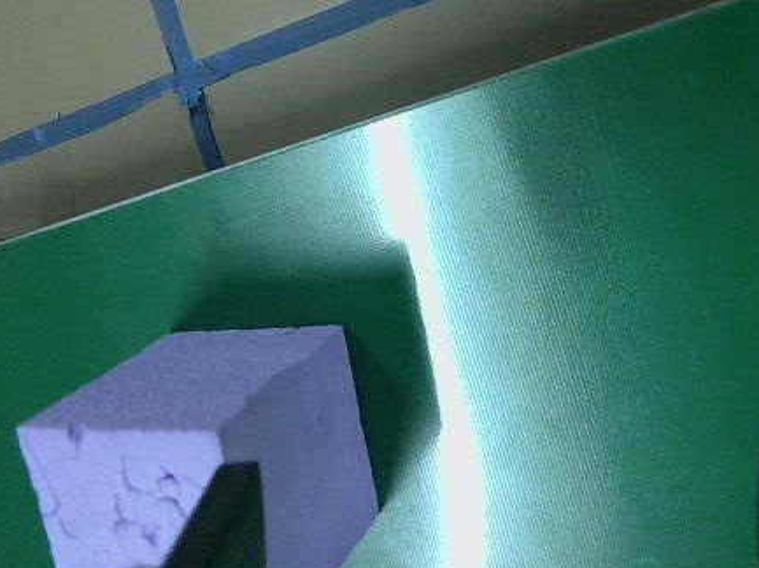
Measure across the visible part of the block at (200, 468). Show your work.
True size ≈ 8.3 cm
Opposite edges: (30, 475), (366, 462)
Size in the image = sqrt((366 - 30)^2 + (475 - 462)^2) = 336 px
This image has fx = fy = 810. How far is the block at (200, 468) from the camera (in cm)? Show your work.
Distance from the camera = focal length * true size / size in the image = 810 * 8.3 / 336 = 20.0 cm
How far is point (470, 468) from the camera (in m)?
0.218
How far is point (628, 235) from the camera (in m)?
0.195
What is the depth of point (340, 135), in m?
0.213
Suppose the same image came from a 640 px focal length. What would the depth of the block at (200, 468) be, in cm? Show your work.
Distance from the camera = focal length * true size / size in the image = 640 * 8.3 / 336 = 15.8 cm
